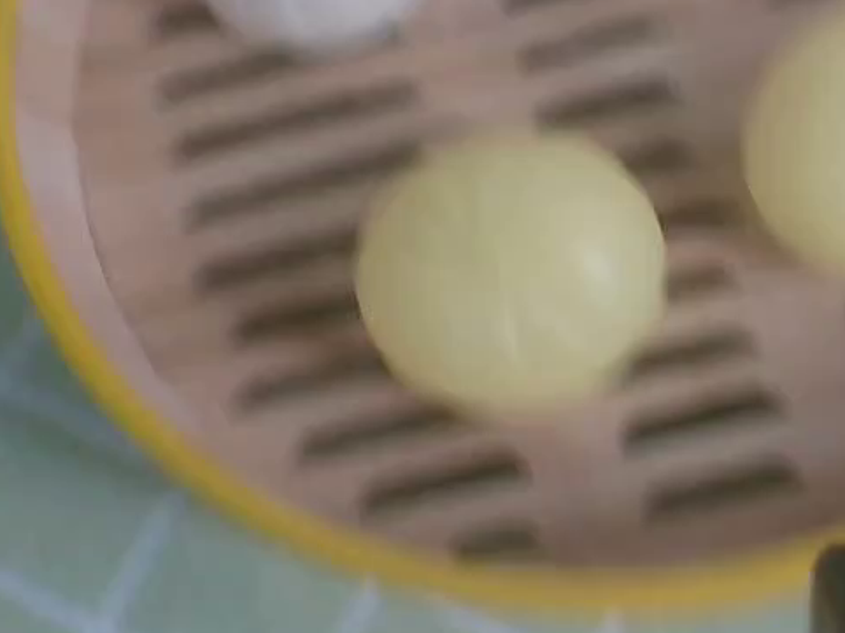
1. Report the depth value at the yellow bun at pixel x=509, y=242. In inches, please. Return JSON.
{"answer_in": 11.3}
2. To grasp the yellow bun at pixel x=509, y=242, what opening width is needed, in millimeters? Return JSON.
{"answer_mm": 58}
